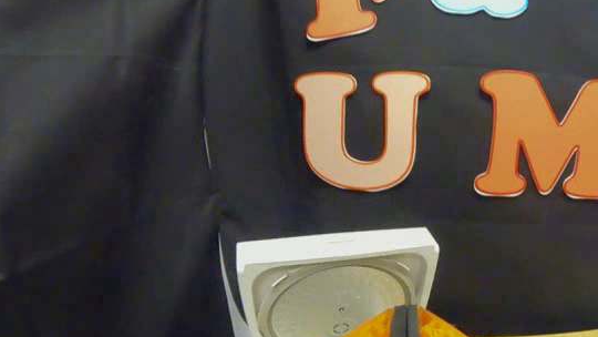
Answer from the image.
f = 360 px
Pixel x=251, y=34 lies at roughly 0.935 metres from the camera.
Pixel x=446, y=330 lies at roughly 0.112 metres from the camera.
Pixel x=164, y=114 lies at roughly 0.863 metres from the camera.
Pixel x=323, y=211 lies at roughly 0.914 metres from the camera.
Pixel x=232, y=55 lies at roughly 0.957 metres from the camera.
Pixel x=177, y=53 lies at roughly 0.891 metres from the camera.
